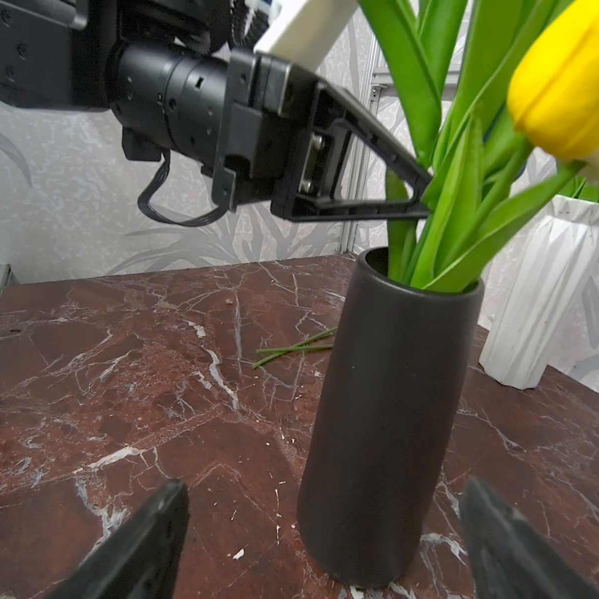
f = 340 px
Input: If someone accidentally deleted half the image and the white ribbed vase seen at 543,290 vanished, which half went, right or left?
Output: right
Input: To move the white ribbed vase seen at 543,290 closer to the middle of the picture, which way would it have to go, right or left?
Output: left
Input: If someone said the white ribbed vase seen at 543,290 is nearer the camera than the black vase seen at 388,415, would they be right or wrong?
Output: wrong
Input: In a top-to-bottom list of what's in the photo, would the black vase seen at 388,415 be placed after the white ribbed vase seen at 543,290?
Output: yes
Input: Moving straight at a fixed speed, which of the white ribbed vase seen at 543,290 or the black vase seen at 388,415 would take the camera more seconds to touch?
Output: the white ribbed vase
